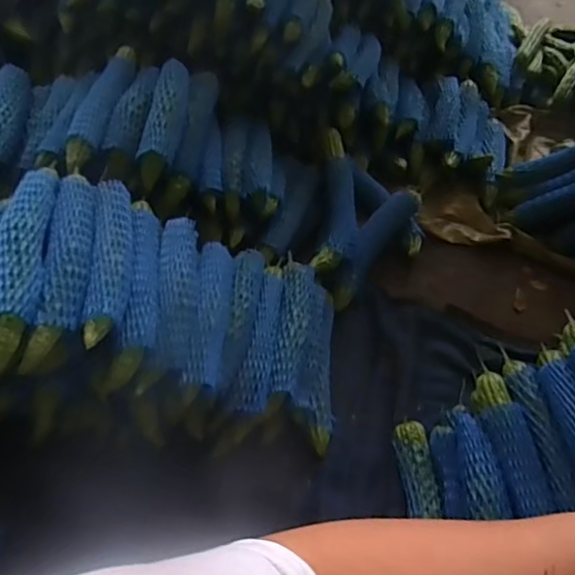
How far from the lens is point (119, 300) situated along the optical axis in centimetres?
68.9

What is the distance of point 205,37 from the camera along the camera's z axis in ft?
3.405

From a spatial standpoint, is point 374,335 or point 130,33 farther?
point 130,33

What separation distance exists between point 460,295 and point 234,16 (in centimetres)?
66.8

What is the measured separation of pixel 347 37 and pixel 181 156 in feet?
1.696

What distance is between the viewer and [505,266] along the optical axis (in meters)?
1.070

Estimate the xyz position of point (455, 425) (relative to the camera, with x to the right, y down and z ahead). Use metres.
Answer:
(0.241, 0.199, 0.787)

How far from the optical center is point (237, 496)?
2.623 feet

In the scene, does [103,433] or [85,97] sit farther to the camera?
[85,97]

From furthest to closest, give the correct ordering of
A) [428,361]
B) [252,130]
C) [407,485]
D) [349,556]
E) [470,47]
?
[470,47], [252,130], [428,361], [407,485], [349,556]

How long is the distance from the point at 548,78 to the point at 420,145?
42.5cm

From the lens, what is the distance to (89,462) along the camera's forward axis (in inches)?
30.90

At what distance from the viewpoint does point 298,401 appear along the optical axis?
0.780 m

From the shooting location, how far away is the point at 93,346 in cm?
64.4

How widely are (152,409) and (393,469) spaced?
36.2cm

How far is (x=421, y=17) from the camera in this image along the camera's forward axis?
1253 millimetres

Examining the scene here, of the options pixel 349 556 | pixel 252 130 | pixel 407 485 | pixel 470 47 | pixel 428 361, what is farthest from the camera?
pixel 470 47

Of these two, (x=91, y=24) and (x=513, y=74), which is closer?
(x=91, y=24)

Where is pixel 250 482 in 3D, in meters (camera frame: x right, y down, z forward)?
(-0.055, 0.285, 0.803)

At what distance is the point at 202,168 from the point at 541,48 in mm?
1026

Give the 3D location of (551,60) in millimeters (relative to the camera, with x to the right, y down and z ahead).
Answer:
(662, -569, 1375)

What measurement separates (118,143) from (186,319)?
327 mm

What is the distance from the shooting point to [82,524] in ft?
2.505
